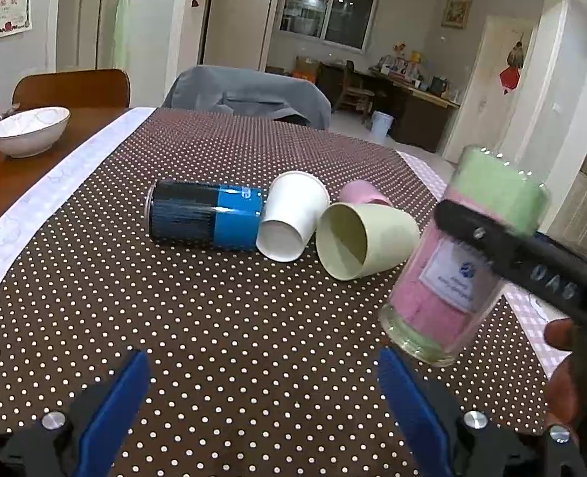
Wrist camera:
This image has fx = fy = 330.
Question: Pick the nearer of point 481,161 and point 404,141. Tell me briefly.
Answer: Should be point 481,161.

Question: How far off is point 142,71 from point 481,161? In m, please. Tell me briefly.
Answer: Approximately 2.44 m.

Question: what depth is point 69,436 at
In m, please. Answer in a sentence.
Answer: Point 69,436 sits about 0.06 m away.

Question: From where the camera sits, does point 240,351 lie nearer than point 152,34? Answer yes or no.
Answer: yes

Question: how far between point 240,351 and point 69,436
In m, please. Tell me briefly.
Answer: About 0.19 m.

